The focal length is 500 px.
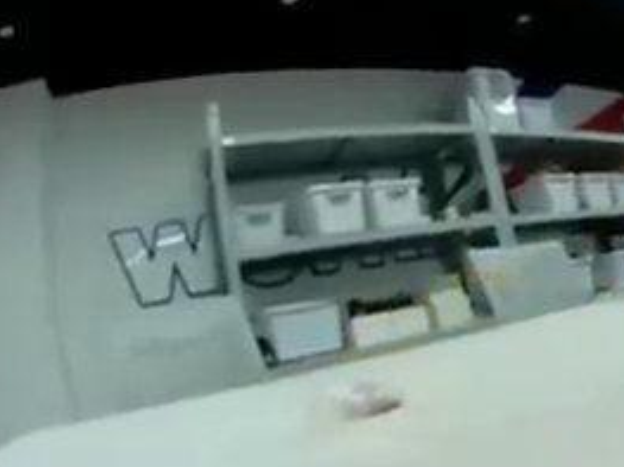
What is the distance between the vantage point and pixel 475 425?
1.232ft

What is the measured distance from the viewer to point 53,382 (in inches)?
90.14

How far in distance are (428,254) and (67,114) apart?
2419 millimetres

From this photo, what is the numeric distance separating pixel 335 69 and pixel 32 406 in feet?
9.191

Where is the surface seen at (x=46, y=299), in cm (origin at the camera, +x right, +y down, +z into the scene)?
(-143.5, 28.8, 241.7)

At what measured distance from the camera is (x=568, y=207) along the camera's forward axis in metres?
2.845

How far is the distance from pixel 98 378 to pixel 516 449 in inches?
99.05

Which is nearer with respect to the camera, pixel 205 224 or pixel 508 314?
pixel 508 314

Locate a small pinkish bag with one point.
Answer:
[371,401]

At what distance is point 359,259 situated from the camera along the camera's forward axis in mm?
2919

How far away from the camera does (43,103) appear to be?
2752 millimetres

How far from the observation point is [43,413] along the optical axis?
2221mm

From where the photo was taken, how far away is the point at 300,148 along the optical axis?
8.622ft

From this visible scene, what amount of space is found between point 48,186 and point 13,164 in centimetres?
28.0

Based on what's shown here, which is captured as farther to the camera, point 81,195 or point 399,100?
point 399,100

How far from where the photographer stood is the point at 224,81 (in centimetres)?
315.7

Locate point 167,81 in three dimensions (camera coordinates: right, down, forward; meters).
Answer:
(-0.943, -0.985, 3.050)

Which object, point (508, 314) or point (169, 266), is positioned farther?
point (169, 266)
